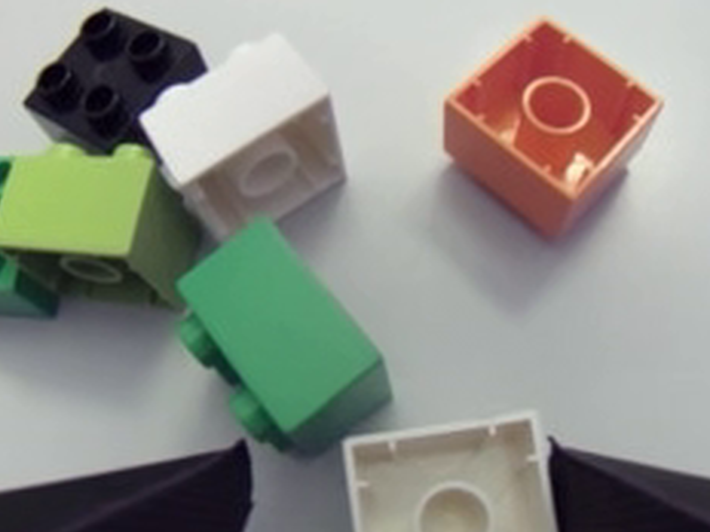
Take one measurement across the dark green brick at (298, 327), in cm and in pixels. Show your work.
True size ≈ 2.1 cm
Endpoints: (231, 383), (335, 297)
Apparent size = √((335 − 231)² + (383 − 297)²) = 135 px
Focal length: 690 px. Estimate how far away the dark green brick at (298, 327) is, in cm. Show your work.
Distance = focal length × true size ÷ apparent size = 690 × 2.1 ÷ 135 = 10.7 cm
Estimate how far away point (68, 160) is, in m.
0.119
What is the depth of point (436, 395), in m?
0.133
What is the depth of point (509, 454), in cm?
10.6
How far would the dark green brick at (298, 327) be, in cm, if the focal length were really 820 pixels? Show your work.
Distance = focal length × true size ÷ apparent size = 820 × 2.1 ÷ 135 = 12.8 cm
